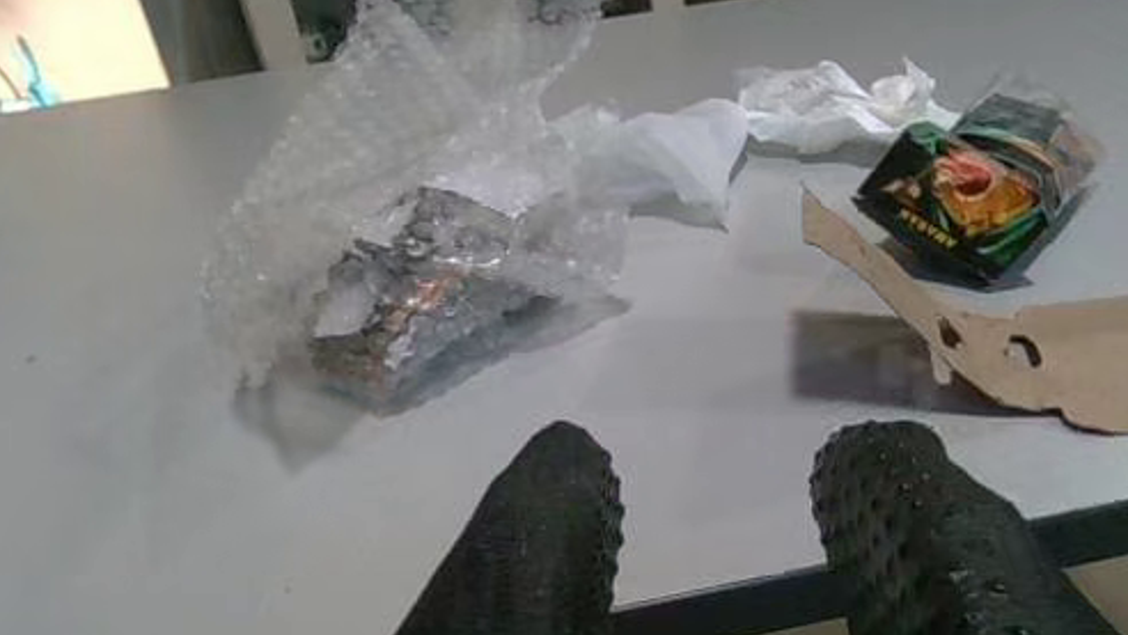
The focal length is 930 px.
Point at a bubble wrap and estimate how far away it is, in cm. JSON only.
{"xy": [416, 207], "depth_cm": 26.4}
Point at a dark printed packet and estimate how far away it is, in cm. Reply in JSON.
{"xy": [975, 196], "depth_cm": 26.9}
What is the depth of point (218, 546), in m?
0.213
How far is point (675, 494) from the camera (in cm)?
21.0
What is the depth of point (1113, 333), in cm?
23.9
